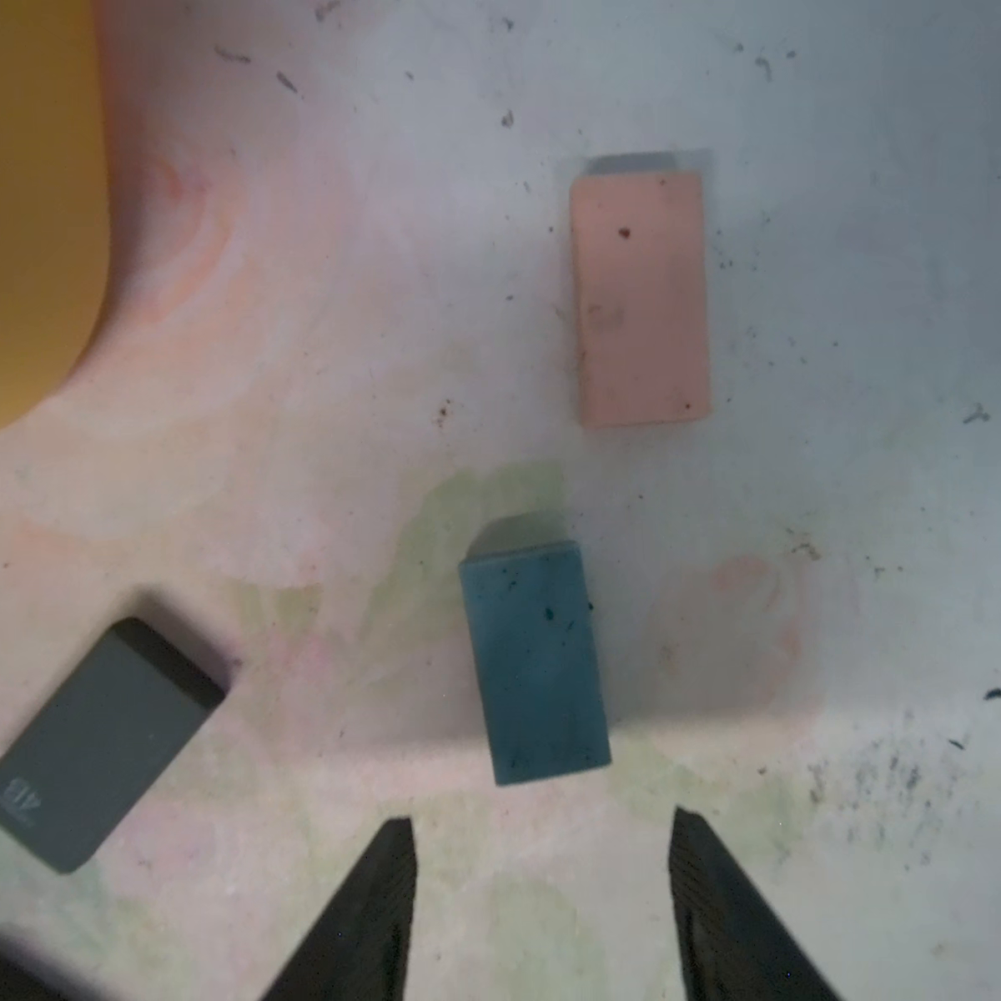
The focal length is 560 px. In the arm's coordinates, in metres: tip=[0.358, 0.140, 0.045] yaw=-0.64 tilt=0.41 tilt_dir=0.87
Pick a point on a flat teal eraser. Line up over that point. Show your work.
Flat teal eraser: at (534, 663)
Where the gripper would land: (527, 773)
Gap right in the picture ≈ 0.001 m
Gap up in the picture ≈ 0.022 m
Picture right, in the arm's axes = (cos(yaw), sin(yaw)) = (cos(-0.64), sin(-0.64)) = (0.802, -0.597)
Picture up, in the arm's axes = (-sin(yaw), cos(yaw)) = (0.597, 0.802)
Move = gap right · picture right + gap up · picture up = 0.001 · (0.802, -0.597) + 0.022 · (0.597, 0.802) = (0.014, 0.017) m
Goal = tip + move = (0.358, 0.140) + (0.014, 0.017) = (0.372, 0.157) m
Distance to move = √(0.014² + 0.017²) = 0.022 m
Lined up before the move (within 0.02 m)? 0.022 ≥ 0.02, so no
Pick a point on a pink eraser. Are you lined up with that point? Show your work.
Pink eraser: at (642, 299)
Where the gripper would land: (527, 773)
Gap right in the picture ≈ 0.022 m
Gap up in the picture ≈ 0.090 m
Picture right, in the arm's axes = (cos(yaw), sin(yaw)) = (cos(-0.64), sin(-0.64)) = (0.802, -0.597)
Picture up, in the arm's axes = (-sin(yaw), cos(yaw)) = (0.597, 0.802)
Move = gap right · picture right + gap up · picture up = 0.022 · (0.802, -0.597) + 0.090 · (0.597, 0.802) = (0.071, 0.059) m
Goal = tip + move = (0.358, 0.140) + (0.071, 0.059) = (0.429, 0.199) m
Distance to move = √(0.071² + 0.059²) = 0.092 m
Lined up (within 0.02 m)? 0.092 ≥ 0.02, so no
